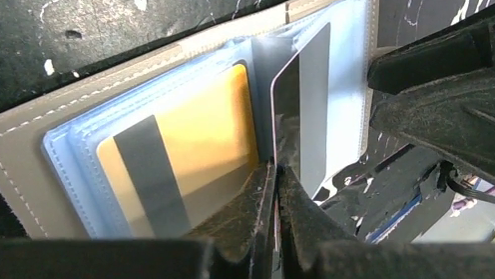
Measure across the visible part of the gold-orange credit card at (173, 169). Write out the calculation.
Actual size ≈ 5.1 cm
Edge pixels: (117, 201), (253, 124)
Size in the image = √((253 - 117)² + (201 - 124)²) = 156 px
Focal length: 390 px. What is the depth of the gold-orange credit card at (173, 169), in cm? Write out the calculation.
Distance from the camera = focal length × actual size / size in the image = 390 × 5.1 / 156 = 12.7 cm
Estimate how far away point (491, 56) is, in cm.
17.1
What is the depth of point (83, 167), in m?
0.100
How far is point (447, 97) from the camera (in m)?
0.146
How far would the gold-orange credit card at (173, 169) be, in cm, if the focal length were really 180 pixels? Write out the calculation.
Distance from the camera = focal length × actual size / size in the image = 180 × 5.1 / 156 = 5.9 cm
